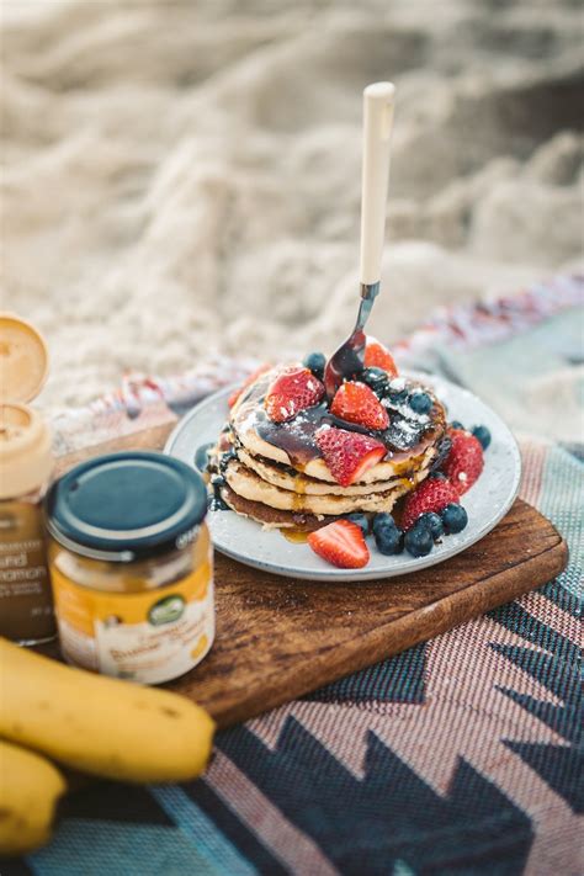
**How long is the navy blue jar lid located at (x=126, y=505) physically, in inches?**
roughly 2.7 inches

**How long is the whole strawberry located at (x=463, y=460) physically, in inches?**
roughly 1.3 inches

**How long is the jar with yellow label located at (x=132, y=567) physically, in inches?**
roughly 3.9 inches

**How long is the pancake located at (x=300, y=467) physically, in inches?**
roughly 4.7 inches

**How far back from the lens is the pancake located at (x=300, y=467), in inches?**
roughly 27.4 inches

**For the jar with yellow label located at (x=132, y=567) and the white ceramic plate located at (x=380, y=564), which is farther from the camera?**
the white ceramic plate

